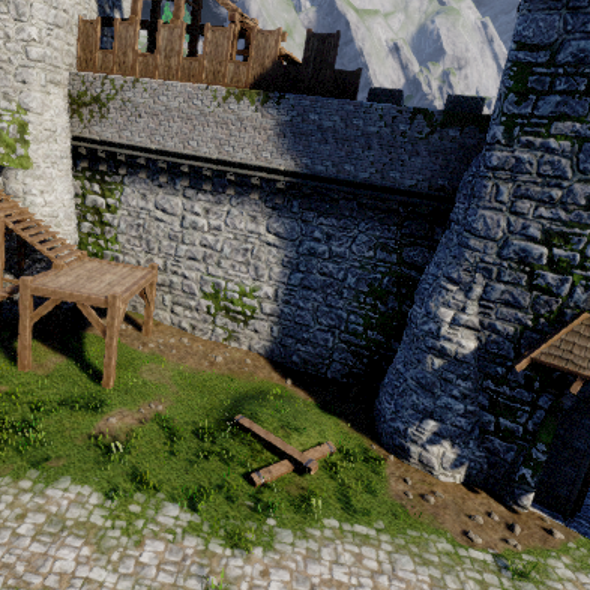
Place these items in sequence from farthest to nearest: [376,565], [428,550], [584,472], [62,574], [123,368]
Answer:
[123,368], [584,472], [428,550], [376,565], [62,574]

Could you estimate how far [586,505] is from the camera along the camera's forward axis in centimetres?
1541

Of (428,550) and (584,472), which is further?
(584,472)

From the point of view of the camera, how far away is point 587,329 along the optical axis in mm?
12826

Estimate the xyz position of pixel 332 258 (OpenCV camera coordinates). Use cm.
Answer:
(128, -138, 1776)

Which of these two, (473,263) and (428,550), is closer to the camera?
(428,550)

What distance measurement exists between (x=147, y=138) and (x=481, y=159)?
39.3 ft

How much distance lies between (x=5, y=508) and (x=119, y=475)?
104 inches

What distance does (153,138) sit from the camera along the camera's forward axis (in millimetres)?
17997

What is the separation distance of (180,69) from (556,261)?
14295 mm

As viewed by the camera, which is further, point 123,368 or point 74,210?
point 74,210

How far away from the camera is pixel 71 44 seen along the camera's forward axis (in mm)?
18108

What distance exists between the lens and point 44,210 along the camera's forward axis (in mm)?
17808

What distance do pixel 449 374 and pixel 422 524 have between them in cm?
410

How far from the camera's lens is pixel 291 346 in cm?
1909

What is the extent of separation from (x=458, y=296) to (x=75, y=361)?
12902 mm

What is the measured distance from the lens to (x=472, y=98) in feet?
61.1

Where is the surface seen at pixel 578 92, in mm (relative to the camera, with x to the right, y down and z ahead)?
(6778, -4956, 12172)

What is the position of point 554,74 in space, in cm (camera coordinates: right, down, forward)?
(633, -550, 1233)

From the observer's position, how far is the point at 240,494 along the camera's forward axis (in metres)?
12.7

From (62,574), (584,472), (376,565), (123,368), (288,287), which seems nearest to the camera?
(62,574)

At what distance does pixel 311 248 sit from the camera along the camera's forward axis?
704 inches

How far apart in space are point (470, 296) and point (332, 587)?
8.24m
